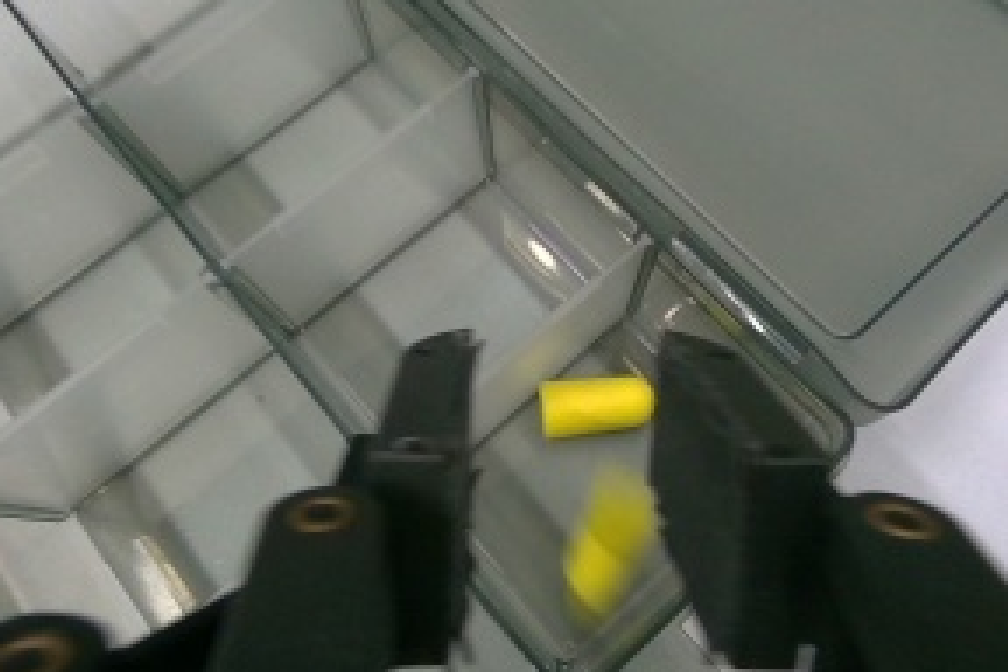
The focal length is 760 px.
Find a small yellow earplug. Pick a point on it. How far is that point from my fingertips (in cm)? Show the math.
Where the fingertips would meet: pixel (549, 380), depth ≈ 11.2 cm
Small yellow earplug: pixel (617, 530), depth ≈ 15.7 cm
Ahead = object depth − fingertip depth = 15.7 − 11.2 = 4.5 cm
Right of the fingertips ≈ 1.8 cm
Down from the fingertips ≈ 3.4 cm
Distance = √(ahead² + right² + down²) = √(4.5² + 1.8² + 3.4²) = 5.9 cm
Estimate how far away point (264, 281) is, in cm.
15.1
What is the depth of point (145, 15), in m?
0.20
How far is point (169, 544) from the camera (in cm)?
16.5
